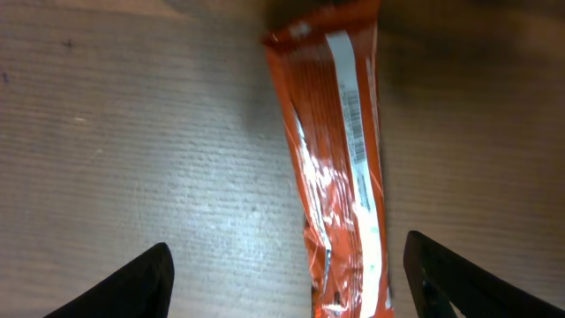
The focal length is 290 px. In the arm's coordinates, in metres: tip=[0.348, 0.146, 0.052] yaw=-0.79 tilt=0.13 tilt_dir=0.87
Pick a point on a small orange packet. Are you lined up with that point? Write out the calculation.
Small orange packet: at (346, 211)
Where the gripper would land: (281, 189)
Error right in the image ≈ 0.028 m
Error up in the image ≈ 0.004 m
Image right, in the arm's axes = (cos(yaw), sin(yaw)) = (cos(-0.79), sin(-0.79)) = (0.704, -0.710)
Image up, in the arm's axes = (-sin(yaw), cos(yaw)) = (0.710, 0.704)
Move = error right · image right + error up · image up = 0.028 · (0.704, -0.710) + 0.004 · (0.710, 0.704) = (0.023, -0.017) m
Goal = tip + move = (0.348, 0.146) + (0.023, -0.017) = (0.371, 0.129) m
Distance to move = √(0.023² + (-0.017)²) = 0.029 m
Lined up (within 0.02 m)? 0.029 ≥ 0.02, so no
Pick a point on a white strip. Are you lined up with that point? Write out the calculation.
White strip: at (338, 39)
Where the gripper would land: (281, 189)
Error right in the image ≈ 0.019 m
Error up in the image ≈ 0.071 m
Image right, in the arm's axes = (cos(yaw), sin(yaw)) = (cos(-0.79), sin(-0.79)) = (0.704, -0.710)
Image up, in the arm's axes = (-sin(yaw), cos(yaw)) = (0.710, 0.704)
Move = error right · image right + error up · image up = 0.019 · (0.704, -0.710) + 0.071 · (0.710, 0.704) = (0.064, 0.036) m
Goal = tip + move = (0.348, 0.146) + (0.064, 0.036) = (0.412, 0.182) m
Distance to move = √(0.064² + 0.036²) = 0.073 m
Lined up (within 0.02 m)? 0.073 ≥ 0.02, so no
